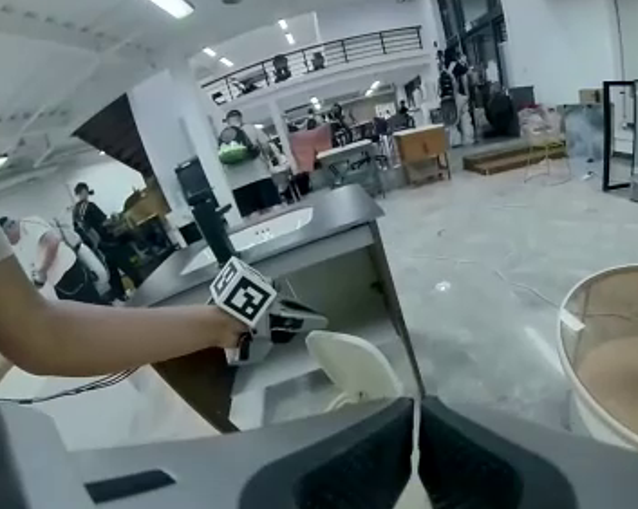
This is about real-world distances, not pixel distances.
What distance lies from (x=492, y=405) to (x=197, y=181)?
4.409 m

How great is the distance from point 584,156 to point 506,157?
45.14 inches

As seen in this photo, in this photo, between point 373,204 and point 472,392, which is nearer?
point 373,204

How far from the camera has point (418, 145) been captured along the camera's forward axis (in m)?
3.319

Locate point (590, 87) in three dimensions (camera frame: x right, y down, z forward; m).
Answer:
(3.616, -2.619, 2.295)

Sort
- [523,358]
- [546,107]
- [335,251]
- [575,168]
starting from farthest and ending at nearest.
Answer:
[546,107] → [575,168] → [523,358] → [335,251]

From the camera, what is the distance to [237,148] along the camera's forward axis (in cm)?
285.8

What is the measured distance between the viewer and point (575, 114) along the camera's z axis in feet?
7.713

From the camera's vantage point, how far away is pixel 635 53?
141.7cm

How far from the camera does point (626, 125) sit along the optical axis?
50.57 inches

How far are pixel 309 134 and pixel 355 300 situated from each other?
10.661 feet

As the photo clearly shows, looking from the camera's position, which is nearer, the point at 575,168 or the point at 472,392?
the point at 472,392

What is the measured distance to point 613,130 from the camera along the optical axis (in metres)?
1.408

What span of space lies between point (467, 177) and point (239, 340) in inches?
145.38

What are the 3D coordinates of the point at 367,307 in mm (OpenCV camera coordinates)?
(215, 247, 1245)

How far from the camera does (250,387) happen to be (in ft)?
3.817

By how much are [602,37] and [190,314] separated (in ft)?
16.248

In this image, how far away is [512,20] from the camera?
3.264 meters

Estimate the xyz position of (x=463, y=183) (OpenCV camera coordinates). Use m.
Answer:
(1.780, -0.955, 3.096)

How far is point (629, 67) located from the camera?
1.587m

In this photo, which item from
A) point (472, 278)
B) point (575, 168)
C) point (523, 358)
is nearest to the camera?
point (523, 358)

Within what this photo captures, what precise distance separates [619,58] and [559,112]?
130.6 centimetres

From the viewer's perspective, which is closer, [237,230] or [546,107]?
[237,230]
